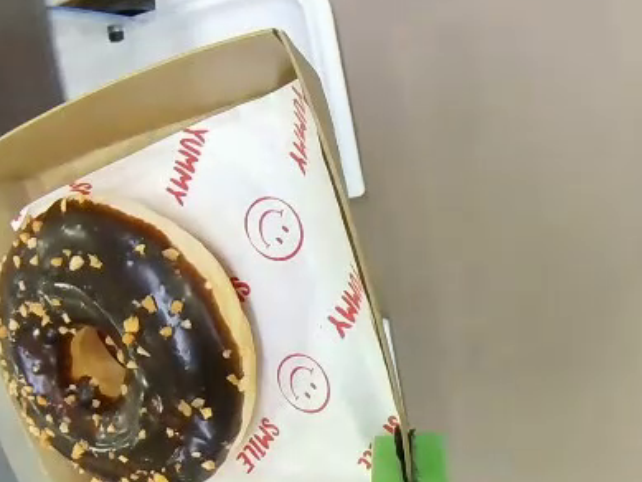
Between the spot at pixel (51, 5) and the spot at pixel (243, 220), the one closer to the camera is the spot at pixel (243, 220).
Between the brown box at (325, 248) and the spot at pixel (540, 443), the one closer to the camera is the brown box at (325, 248).
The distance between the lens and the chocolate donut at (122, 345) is 14.5cm.
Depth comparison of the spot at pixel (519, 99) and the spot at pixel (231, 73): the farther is the spot at pixel (519, 99).
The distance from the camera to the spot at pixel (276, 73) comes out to 14.2cm.
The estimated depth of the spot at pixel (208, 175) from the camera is 14.9cm.
